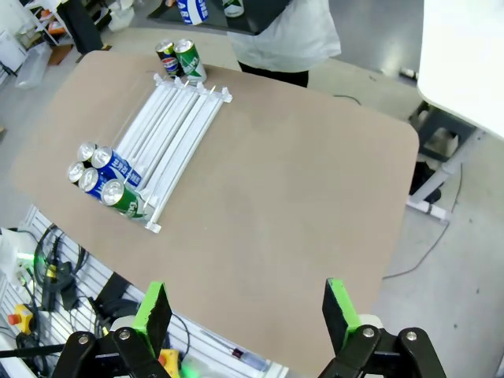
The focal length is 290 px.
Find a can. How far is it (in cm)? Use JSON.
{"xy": [186, 51], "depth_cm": 61.4}
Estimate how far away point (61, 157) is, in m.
0.74
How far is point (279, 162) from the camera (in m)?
0.62
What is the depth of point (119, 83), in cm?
79.6
